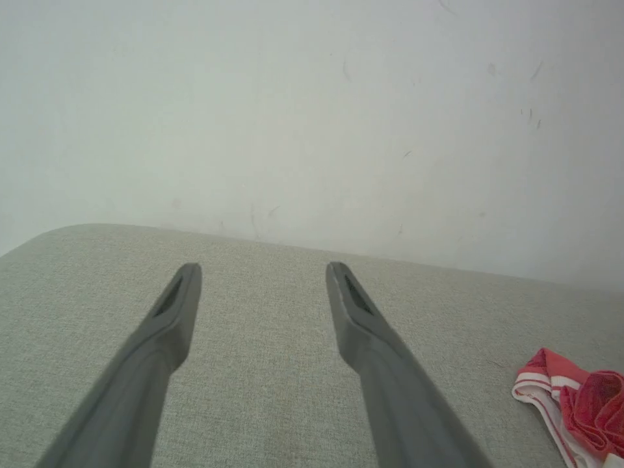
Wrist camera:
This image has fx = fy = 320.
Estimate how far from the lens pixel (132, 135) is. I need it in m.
around 0.486m
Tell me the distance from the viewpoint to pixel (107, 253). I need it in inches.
around 14.0in
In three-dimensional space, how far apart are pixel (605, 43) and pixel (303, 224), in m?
around 0.494m
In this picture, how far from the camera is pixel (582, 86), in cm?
around 46.6cm
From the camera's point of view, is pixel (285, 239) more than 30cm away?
yes
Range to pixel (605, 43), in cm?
around 43.8cm
